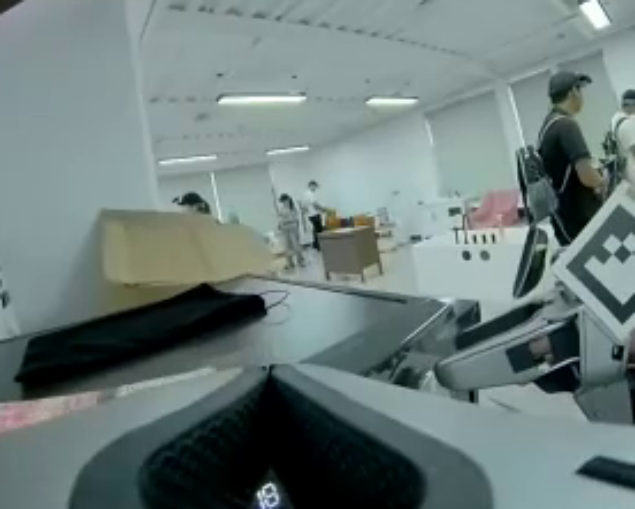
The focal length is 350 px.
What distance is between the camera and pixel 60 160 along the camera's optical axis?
1192 millimetres

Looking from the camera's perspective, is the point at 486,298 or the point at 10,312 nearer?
the point at 10,312

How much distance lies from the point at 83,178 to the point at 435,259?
133.51 inches

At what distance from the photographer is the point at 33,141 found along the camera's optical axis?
3.599ft

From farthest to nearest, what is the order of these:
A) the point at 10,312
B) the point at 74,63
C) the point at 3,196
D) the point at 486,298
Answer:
the point at 486,298 → the point at 74,63 → the point at 3,196 → the point at 10,312

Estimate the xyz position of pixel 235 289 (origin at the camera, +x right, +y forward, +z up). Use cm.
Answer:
(-16.1, 67.8, -7.1)

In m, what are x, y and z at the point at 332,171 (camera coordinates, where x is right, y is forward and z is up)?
(0.270, 5.689, 1.377)

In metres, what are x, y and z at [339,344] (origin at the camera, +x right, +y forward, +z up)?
(0.023, 0.352, -0.090)

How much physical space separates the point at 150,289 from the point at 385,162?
5000 millimetres

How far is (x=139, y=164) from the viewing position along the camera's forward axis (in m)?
1.457

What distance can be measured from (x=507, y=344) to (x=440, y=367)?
54 millimetres

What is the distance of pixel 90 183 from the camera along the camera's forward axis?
1.298m

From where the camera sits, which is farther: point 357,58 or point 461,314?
point 357,58

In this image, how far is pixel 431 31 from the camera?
3.243m

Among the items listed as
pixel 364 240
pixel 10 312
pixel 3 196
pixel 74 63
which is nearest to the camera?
pixel 10 312

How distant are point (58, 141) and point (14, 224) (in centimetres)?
40.8

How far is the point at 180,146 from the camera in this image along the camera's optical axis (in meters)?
4.822

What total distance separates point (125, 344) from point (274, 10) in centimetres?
286.9

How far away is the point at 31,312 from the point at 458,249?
11.499 feet

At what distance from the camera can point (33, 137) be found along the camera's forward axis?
43.09 inches

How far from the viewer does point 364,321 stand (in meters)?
0.402

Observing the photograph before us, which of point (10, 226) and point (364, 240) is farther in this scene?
point (364, 240)

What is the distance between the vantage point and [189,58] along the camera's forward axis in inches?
107.58
